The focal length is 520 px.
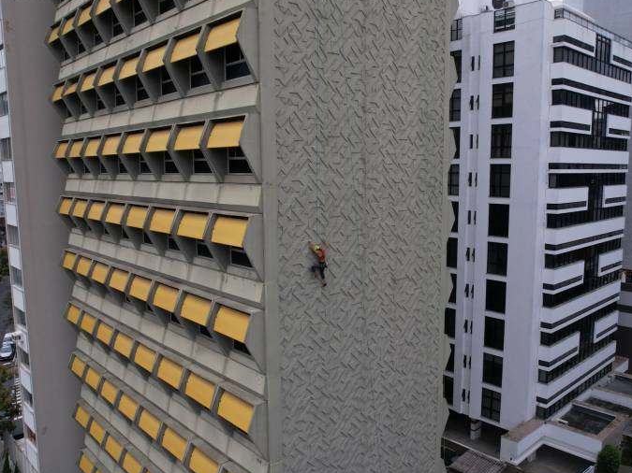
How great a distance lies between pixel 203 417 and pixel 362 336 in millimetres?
7105

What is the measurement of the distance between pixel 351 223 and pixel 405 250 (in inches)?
144

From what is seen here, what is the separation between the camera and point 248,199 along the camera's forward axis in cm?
1706

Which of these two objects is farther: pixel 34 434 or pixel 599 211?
pixel 599 211

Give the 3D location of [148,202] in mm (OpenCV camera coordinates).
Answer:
(-7150, -1459, 22604)

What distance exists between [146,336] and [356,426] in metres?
10.3

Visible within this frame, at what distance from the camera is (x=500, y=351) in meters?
39.4

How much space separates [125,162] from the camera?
76.9 ft

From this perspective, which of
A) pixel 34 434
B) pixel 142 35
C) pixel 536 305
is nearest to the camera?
pixel 142 35

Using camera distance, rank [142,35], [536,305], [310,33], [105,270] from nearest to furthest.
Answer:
[310,33] → [142,35] → [105,270] → [536,305]

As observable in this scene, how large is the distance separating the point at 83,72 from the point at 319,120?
47.3 ft

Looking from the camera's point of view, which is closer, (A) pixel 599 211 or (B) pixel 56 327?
(B) pixel 56 327

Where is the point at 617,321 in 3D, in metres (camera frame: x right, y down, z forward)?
(29.06, 8.17, 49.59)

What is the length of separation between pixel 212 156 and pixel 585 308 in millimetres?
35877

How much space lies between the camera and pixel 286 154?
17468mm

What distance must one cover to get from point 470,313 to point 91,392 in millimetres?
27227

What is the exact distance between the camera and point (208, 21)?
693 inches

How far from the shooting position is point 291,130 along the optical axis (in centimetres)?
1751

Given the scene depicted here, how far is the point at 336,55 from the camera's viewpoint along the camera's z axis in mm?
18681

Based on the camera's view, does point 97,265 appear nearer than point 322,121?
No

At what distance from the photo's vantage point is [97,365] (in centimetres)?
2895

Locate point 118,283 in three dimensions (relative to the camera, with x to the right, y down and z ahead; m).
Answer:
(-9.34, 2.24, 25.06)

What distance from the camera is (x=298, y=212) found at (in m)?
18.0
